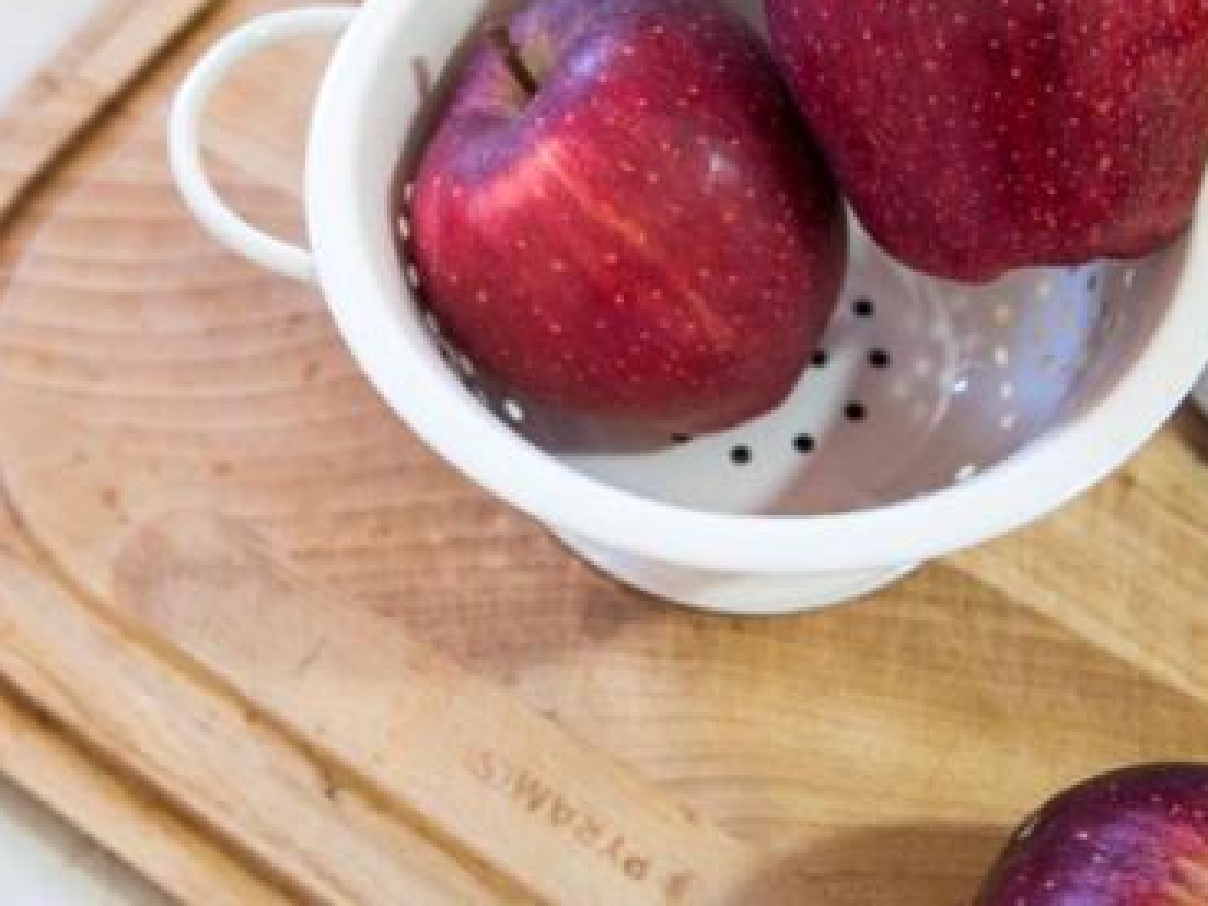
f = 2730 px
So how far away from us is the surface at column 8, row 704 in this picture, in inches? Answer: Approximately 19.8 inches
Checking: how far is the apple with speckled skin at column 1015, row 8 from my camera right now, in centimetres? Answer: Approximately 42.1 centimetres
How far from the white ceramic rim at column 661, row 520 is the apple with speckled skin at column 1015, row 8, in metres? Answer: Approximately 0.097 metres
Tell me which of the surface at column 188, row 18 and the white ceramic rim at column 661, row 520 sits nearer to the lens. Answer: The white ceramic rim at column 661, row 520
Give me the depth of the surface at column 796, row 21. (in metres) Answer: Approximately 0.446 metres
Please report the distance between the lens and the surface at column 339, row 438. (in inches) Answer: Approximately 20.6 inches
